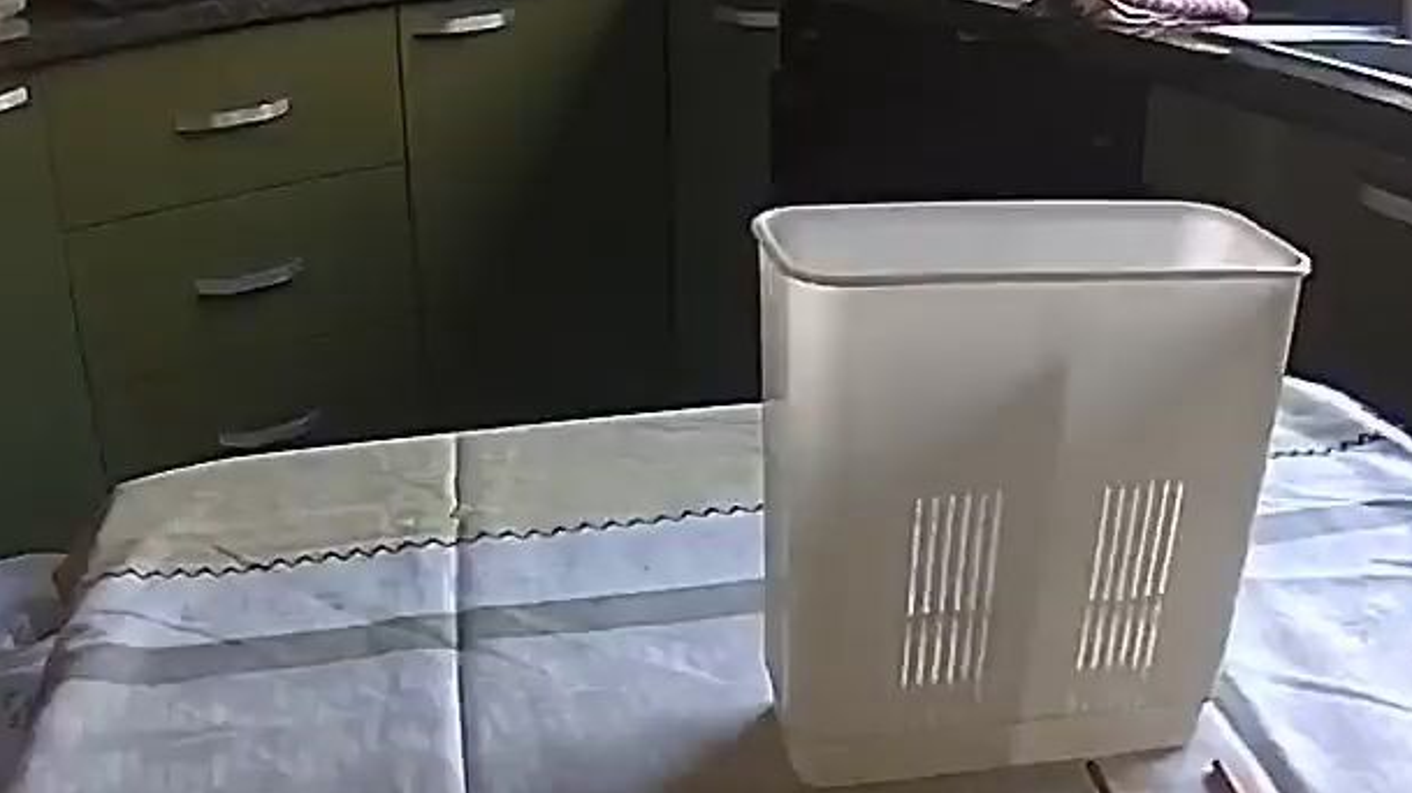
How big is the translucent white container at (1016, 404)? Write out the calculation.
Real span ≈ 16.2 cm
Edge pixels: (1030, 203), (1043, 762)
Apparent span = sqrt((1043 - 1030)^2 + (762 - 203)^2) = 559 px
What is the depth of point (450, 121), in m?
1.812
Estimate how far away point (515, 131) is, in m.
1.861
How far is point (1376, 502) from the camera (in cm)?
56.0
